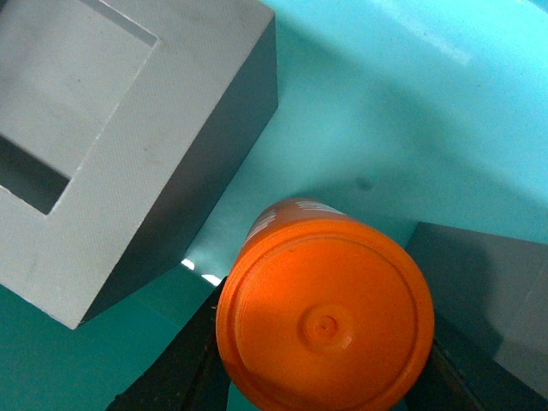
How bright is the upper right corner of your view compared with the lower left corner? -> Brighter
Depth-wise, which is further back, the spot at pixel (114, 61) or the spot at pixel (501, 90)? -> the spot at pixel (501, 90)
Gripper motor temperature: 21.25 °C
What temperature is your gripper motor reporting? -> My gripper motor is reporting 21.25 °C.
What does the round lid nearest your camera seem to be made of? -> It seems to be made of plastic.
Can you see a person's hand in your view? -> No, there is no person's hand in view.
